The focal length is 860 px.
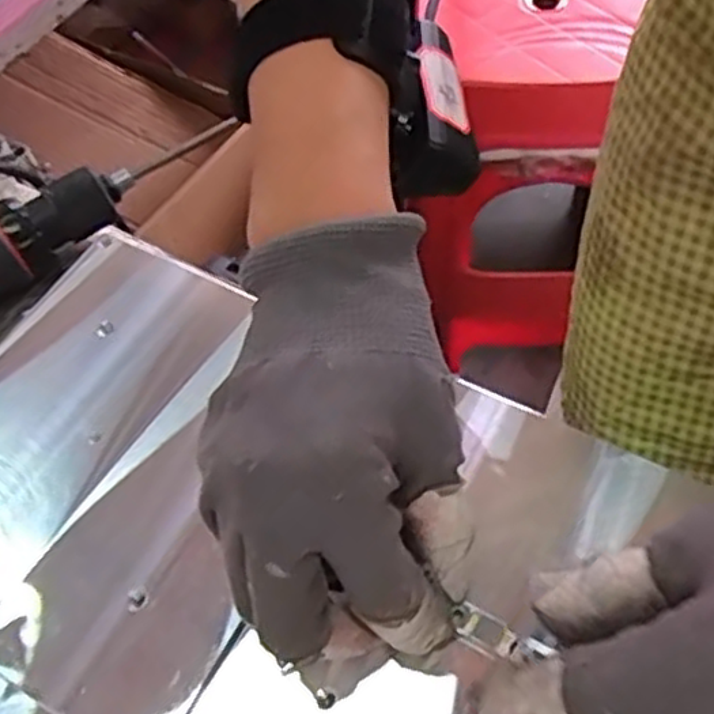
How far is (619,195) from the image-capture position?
491 mm

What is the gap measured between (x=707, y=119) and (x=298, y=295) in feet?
0.89

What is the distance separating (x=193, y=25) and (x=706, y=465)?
2.931 feet

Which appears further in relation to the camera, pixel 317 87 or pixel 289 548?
pixel 317 87

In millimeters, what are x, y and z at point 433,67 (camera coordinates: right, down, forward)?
(31, -115, 333)

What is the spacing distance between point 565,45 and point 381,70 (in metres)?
0.67

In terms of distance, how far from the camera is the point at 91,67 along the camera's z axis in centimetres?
95.2

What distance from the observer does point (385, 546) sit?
0.765ft

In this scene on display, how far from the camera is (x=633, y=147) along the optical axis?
0.47 meters

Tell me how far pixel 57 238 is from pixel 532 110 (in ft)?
1.97

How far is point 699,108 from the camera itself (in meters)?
0.42

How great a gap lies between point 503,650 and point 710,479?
1.232 ft

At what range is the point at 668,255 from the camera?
18.79 inches

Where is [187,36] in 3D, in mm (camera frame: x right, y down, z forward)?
(-222, -429, 1140)

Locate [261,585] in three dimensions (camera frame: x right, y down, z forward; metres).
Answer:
(-0.025, 0.062, 0.238)

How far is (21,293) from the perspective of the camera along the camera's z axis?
1.435ft

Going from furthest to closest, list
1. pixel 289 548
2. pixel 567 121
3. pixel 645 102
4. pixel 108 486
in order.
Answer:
pixel 567 121 > pixel 645 102 > pixel 108 486 > pixel 289 548

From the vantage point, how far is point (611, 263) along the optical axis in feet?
1.69

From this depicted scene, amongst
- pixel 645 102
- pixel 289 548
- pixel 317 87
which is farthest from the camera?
pixel 645 102

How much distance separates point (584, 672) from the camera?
0.21 meters

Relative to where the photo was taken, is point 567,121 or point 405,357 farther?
point 567,121

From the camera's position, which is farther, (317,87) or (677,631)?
(317,87)

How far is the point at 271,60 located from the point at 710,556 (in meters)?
0.21
